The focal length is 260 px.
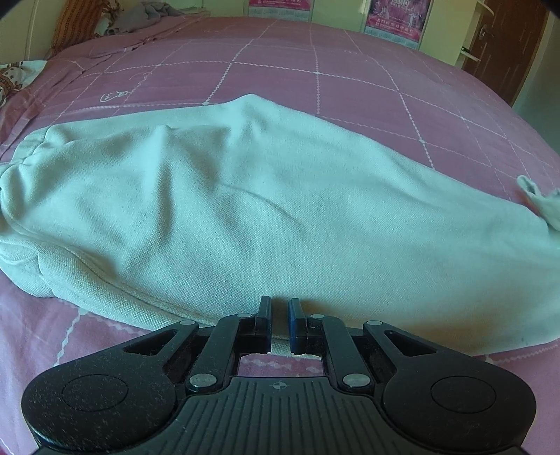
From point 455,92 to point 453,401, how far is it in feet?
2.456

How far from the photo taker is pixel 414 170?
24.5cm

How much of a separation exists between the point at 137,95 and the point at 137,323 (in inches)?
14.67

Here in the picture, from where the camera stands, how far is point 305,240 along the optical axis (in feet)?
0.609

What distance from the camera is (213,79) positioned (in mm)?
351

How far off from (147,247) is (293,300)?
106mm

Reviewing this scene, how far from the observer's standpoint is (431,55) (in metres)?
1.268

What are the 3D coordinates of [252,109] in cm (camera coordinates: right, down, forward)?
(-3.1, -14.9, 26.7)

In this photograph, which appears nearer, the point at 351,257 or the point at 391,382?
the point at 391,382

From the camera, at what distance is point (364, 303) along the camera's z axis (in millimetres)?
164

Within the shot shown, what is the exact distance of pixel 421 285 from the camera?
0.176m

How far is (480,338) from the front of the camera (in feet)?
0.499

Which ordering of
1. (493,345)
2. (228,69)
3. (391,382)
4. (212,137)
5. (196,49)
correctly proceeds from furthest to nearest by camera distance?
(196,49) > (228,69) > (212,137) > (493,345) > (391,382)

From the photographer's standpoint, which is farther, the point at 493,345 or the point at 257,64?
the point at 257,64

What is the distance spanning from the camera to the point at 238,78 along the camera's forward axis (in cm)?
35.6

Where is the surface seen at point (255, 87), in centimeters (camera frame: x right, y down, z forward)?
(-3.6, -23.0, 34.1)

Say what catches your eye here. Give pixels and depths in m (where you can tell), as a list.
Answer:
- brown door (500, 42)
- pink checked bedspread (315, 87): 0.356 m

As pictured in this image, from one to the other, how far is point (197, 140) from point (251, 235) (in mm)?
123
